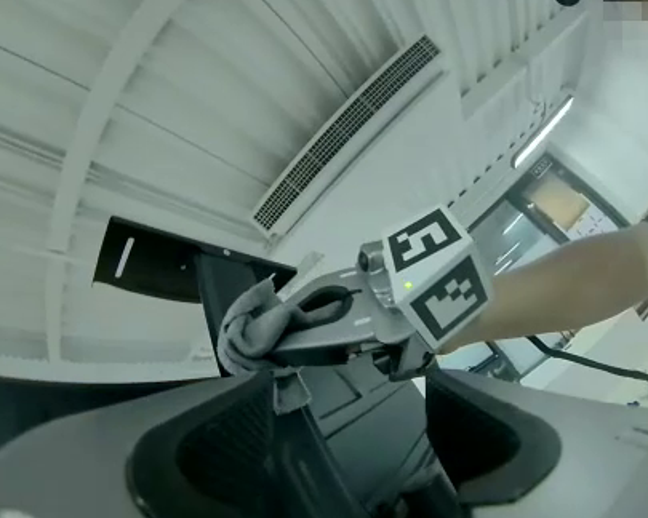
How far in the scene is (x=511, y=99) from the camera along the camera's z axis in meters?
1.87

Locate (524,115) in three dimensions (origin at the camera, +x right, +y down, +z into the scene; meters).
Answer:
(2.489, -1.848, 2.185)

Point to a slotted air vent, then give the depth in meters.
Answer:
[346,131], 1.154 meters

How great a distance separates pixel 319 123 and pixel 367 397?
4.751 ft

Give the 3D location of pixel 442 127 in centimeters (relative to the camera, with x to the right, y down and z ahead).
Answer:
(76.7, -88.4, 136.3)

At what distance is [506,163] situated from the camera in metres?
2.74

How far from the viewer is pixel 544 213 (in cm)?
263.4

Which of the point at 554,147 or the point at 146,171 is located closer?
the point at 146,171

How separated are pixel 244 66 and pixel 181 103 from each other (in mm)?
336

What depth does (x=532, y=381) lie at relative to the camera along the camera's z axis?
223.1 centimetres

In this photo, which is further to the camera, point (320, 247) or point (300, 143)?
point (320, 247)

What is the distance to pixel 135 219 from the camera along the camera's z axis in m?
1.25

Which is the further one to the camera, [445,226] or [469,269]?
[445,226]

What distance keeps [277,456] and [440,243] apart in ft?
0.64

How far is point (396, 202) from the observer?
242.5 cm

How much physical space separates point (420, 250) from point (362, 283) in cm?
6.8

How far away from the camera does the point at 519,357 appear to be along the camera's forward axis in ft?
8.27

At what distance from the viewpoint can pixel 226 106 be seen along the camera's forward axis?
3.475 feet
